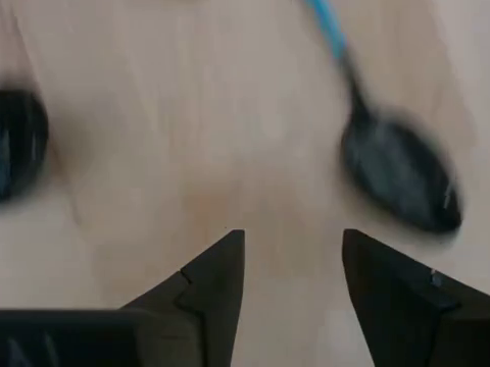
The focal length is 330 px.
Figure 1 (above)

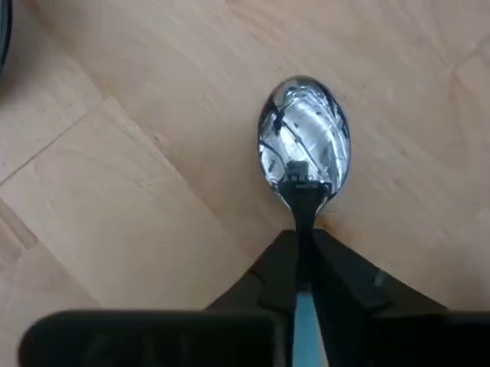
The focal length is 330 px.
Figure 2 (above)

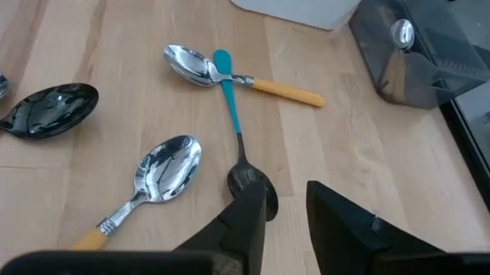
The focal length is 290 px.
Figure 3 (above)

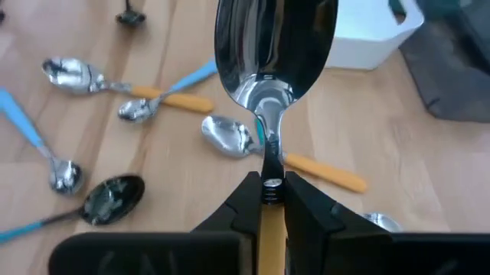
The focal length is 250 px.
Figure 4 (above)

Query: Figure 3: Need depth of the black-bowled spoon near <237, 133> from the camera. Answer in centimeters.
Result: Approx. 28.3cm.
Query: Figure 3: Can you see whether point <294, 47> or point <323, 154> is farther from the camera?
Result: Point <294, 47>.
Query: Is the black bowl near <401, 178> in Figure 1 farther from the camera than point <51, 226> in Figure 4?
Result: No.
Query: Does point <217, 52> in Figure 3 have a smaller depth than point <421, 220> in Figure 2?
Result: No.
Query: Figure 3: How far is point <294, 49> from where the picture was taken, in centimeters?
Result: Approx. 38.6cm.
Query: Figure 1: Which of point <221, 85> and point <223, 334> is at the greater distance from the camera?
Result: Point <221, 85>.
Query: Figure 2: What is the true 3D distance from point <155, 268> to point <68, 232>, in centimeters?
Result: Approx. 2.2cm.
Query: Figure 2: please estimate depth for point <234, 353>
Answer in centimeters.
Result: Approx. 3.6cm.
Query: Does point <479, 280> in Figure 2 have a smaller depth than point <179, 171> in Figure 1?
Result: Yes.
